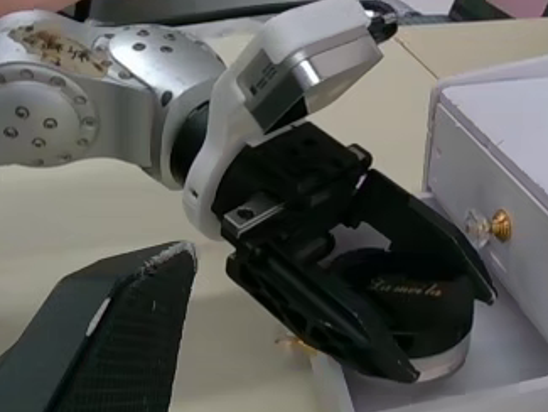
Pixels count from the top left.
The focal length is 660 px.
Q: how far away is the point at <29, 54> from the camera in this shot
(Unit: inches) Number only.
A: 11.3
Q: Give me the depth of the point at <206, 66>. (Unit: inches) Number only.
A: 11.8
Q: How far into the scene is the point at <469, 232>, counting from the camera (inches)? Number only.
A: 11.6
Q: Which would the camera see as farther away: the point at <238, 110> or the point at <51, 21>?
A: point at <51, 21>
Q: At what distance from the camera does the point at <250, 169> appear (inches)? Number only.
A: 10.6
